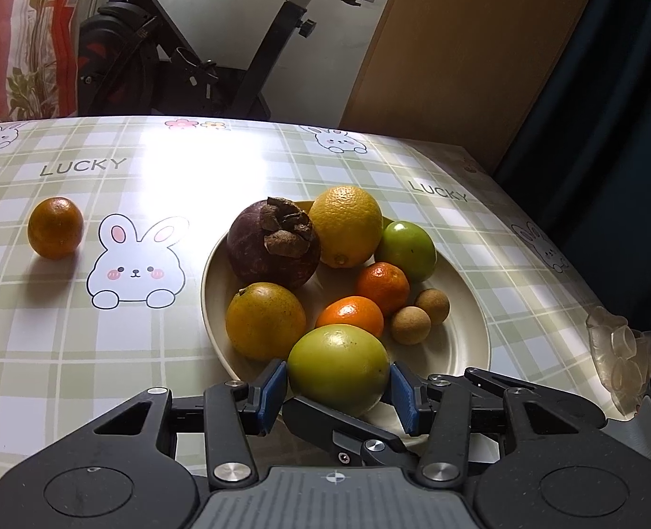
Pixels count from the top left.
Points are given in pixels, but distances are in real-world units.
Query: Please compute the straight-line distance between pixel (221, 302) and pixel (440, 429).
Result: 159 millimetres
Query: 190 millimetres: is pixel (328, 355) farther than that from the camera?
Result: No
Query: Does pixel (450, 41) sit beyond the 210 millimetres mark from the camera?
Result: Yes
Query: distance camera pixel (162, 216)
Result: 260 millimetres
Query: From where the camera stands, is pixel (221, 302) or pixel (272, 351) closer?
Result: Pixel (272, 351)
Query: Give the depth of pixel (407, 58) relative to the camera.
Result: 530 millimetres
Query: What's the depth to pixel (440, 429)?
Result: 74 millimetres
